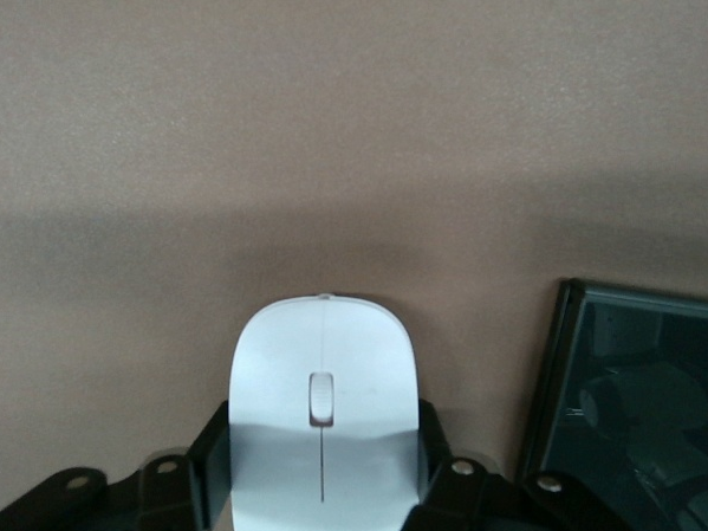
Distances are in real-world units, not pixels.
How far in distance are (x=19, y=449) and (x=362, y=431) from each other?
12.5 centimetres

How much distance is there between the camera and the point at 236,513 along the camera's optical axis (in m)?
0.13

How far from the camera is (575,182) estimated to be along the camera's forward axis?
135 millimetres

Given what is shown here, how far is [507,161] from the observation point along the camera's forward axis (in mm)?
135

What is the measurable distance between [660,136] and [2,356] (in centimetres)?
22.0

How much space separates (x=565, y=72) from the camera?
0.13 m

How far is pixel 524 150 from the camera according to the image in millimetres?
134

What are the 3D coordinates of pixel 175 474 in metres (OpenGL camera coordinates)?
(-0.044, -0.051, -0.111)

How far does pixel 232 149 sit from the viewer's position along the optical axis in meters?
0.14

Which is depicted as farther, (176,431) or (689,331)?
(176,431)

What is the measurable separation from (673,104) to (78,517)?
0.19m

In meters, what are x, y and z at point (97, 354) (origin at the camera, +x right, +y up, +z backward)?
(-0.086, -0.030, -0.152)

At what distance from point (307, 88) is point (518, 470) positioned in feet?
0.45

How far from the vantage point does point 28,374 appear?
0.15 m

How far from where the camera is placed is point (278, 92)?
13.5 centimetres

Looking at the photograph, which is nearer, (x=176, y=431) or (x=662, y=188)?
(x=662, y=188)

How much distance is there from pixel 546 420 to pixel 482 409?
2.0 centimetres

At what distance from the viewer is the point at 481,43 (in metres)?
0.13

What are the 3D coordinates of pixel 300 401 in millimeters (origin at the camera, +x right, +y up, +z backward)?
(-15, -39, -131)

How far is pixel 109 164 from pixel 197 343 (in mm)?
62
